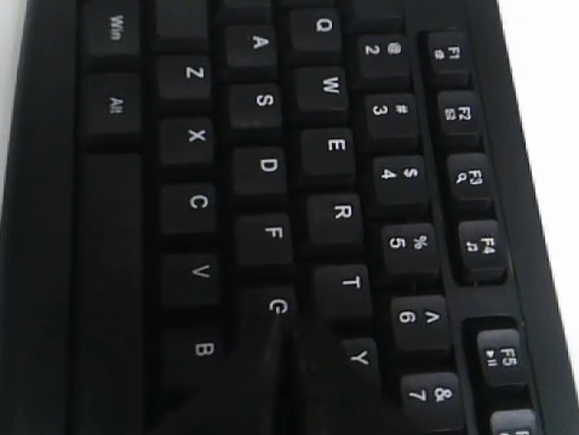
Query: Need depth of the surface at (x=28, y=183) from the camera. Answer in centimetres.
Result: 15.8
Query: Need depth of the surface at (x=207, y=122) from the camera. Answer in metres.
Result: 0.162
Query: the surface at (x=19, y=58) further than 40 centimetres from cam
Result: No
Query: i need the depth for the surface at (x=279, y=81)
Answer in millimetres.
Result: 169
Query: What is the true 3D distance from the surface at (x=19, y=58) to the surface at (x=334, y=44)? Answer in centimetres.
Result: 9.0
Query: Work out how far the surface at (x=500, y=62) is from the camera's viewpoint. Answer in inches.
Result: 7.0
